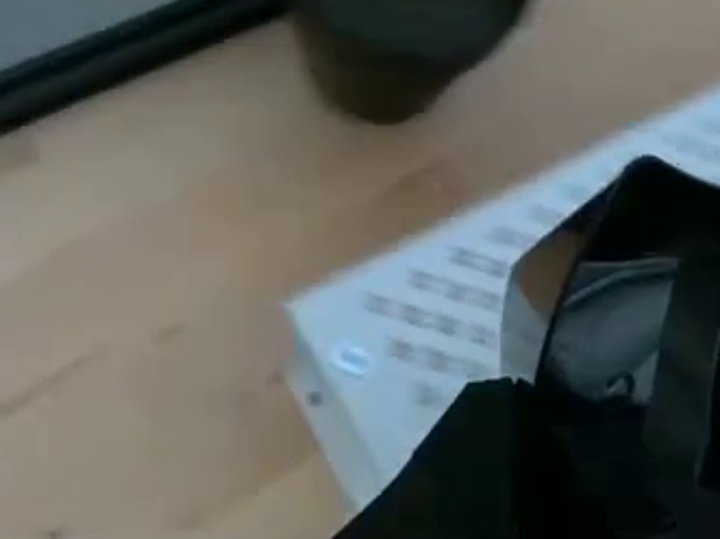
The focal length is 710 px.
Which has the larger depth value, the point at (655, 507) or the point at (677, 151)? Tell me briefly.
=> It would be the point at (677, 151).
Which has the larger depth value, the point at (642, 85) or the point at (196, 433)? Tell me briefly.
=> It would be the point at (642, 85).
Which has the larger depth value, the point at (9, 303) or the point at (699, 120)? Tell me briefly.
=> It would be the point at (9, 303).
Distance of the point at (9, 303) relative to the point at (677, 151)? Tell me briefly.
=> Roughly 29.6 centimeters in a straight line.
From the camera, how far is the point at (671, 516)? Tell me briefly.
=> It's roughly 5.9 centimeters from the lens.
Between the point at (671, 516) and the point at (655, 507), what's the distance? Tell me briefly.
=> Roughly 0.2 centimeters in a straight line.
